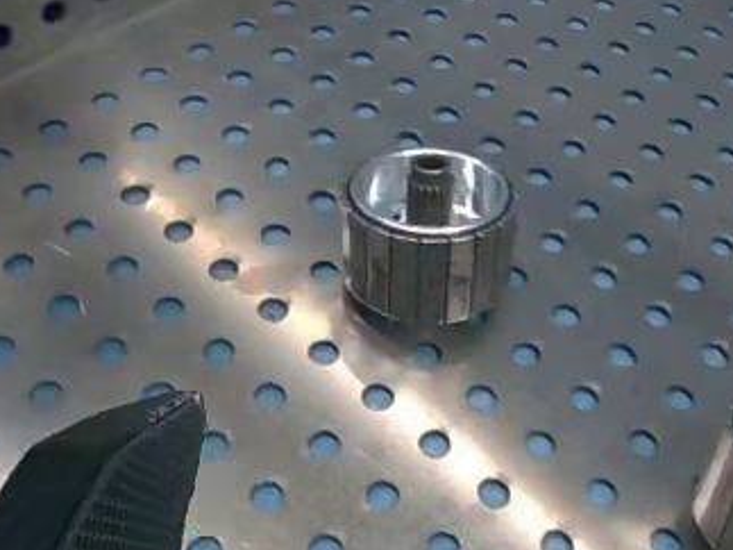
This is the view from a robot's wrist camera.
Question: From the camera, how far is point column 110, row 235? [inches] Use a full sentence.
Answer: From the lens, point column 110, row 235 is about 8.8 inches away.

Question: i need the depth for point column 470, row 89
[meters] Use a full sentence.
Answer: The camera is separated from point column 470, row 89 by 0.274 meters.

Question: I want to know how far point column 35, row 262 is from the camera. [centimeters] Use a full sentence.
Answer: The distance from the camera to point column 35, row 262 is 21.5 centimeters.

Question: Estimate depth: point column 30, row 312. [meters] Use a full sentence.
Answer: From where the picture was taken, point column 30, row 312 is about 0.206 meters away.

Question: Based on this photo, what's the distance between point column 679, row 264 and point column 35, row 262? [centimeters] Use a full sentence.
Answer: The direct distance between point column 679, row 264 and point column 35, row 262 works out to 16.3 centimeters.

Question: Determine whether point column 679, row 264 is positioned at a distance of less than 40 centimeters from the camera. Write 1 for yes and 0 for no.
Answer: 1

